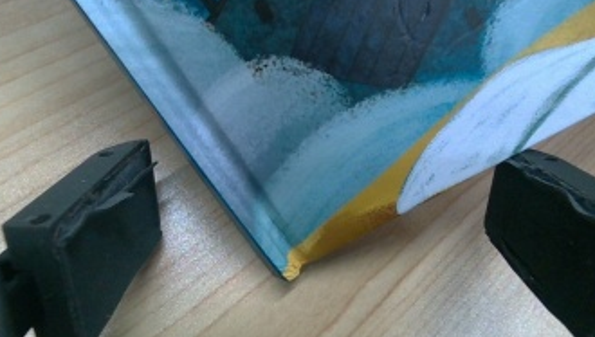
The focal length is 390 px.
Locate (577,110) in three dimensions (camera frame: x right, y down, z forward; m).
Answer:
(0.061, -0.013, 0.085)

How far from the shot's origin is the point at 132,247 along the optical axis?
3.08 inches

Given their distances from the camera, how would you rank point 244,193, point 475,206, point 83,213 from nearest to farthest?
point 83,213 → point 244,193 → point 475,206

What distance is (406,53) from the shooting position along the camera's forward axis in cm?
7.9

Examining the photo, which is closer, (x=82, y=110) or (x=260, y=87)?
(x=260, y=87)

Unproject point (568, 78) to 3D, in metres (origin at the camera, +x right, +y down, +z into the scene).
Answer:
(0.062, -0.021, 0.088)

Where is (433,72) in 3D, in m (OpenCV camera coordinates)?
(0.028, -0.020, 0.080)

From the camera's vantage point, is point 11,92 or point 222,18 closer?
point 222,18

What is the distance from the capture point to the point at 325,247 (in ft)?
0.295

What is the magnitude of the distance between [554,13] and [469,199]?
0.055m

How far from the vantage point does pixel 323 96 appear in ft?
0.270

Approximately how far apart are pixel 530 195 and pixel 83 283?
85 millimetres

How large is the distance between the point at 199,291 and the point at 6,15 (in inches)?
3.78

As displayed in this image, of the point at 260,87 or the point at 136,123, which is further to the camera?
the point at 136,123

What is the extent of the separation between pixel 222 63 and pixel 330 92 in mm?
23

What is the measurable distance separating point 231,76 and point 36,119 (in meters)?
0.057

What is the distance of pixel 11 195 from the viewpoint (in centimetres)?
9.2

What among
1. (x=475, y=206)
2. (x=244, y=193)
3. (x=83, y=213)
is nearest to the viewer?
(x=83, y=213)

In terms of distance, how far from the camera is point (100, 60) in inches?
4.34

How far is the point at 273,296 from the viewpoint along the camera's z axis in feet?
0.312

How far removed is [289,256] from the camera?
91 millimetres

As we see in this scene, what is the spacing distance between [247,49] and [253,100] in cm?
1.0

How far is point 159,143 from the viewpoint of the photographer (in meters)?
0.105
